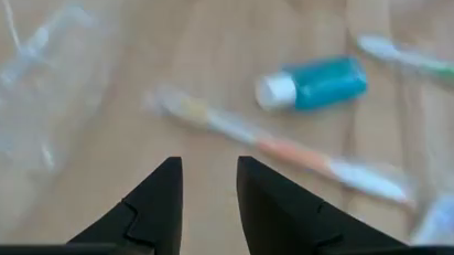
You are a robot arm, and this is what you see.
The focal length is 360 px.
Q1. With x growing to the right, is centre_x minus the blue bottle at pixel (312, 85)'s x greater than zero?
A1. no

Q2. Suppose a grasp at the current spot misses the blue bottle at pixel (312, 85). Seen from the camera, which side of the empty grasp is the blue bottle at pixel (312, 85) on, right or left?
A2. right

